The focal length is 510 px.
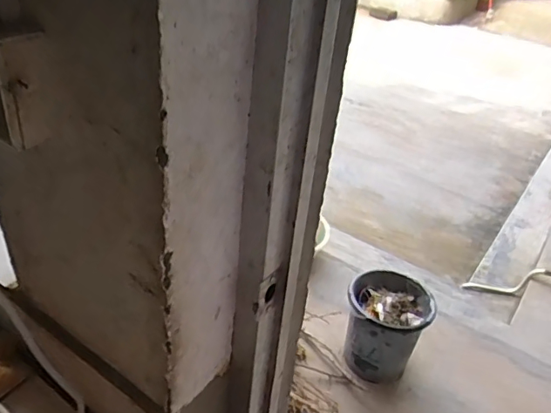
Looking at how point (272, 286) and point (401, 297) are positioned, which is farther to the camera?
point (401, 297)

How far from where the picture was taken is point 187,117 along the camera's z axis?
35.5 centimetres

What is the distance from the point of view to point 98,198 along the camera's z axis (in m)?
0.427

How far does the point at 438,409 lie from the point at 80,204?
4.575 feet

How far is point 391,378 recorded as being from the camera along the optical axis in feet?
5.168

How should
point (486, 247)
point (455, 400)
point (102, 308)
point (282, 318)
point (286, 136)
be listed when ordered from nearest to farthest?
point (286, 136), point (102, 308), point (282, 318), point (455, 400), point (486, 247)

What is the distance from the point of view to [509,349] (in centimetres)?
177.9

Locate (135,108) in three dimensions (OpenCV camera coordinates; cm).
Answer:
(-9.5, -6.7, 34.5)

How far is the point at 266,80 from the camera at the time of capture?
0.400 metres

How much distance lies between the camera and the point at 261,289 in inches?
19.93

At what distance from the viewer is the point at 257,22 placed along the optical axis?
37.9cm

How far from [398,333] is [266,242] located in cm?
108.9

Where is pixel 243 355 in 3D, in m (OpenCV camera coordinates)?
(-0.036, 0.170, 0.577)

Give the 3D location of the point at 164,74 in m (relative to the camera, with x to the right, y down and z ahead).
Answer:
(-0.070, -0.084, 0.321)

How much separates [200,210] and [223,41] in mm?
138

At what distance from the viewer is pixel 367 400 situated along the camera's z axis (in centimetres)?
150.5

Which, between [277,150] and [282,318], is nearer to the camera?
[277,150]

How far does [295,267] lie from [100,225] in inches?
8.40

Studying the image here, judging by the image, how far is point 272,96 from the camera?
40.3cm

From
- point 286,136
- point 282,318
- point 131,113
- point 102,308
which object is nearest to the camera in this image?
point 131,113

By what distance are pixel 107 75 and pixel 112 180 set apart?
0.290ft

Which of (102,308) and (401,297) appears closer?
(102,308)

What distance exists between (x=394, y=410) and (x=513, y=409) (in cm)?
37.1
